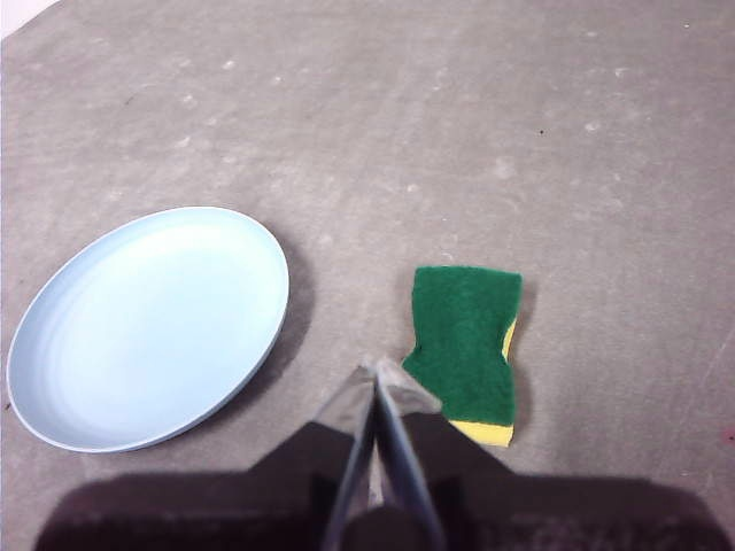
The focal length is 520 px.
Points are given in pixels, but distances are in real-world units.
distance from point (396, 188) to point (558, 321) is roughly 17.3 cm
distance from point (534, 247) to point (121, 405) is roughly 29.8 cm
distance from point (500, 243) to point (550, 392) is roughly 11.7 cm
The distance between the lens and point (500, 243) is 37.5 cm.
